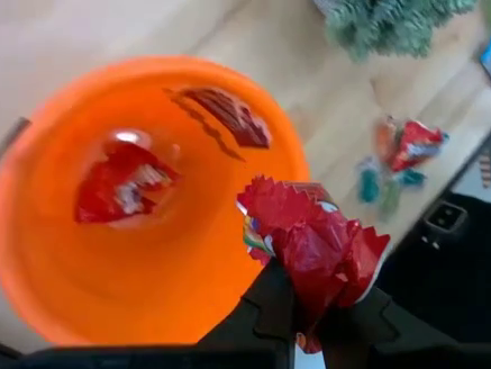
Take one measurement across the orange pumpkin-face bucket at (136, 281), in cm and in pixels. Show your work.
Real size ≈ 15.6 cm
Edges: (42, 335), (232, 72)
Size in the image = √((232 − 42)² + (335 − 72)²) = 324 px
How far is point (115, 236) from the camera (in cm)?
28.6
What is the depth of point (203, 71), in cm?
17.5
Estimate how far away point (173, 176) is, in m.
0.298
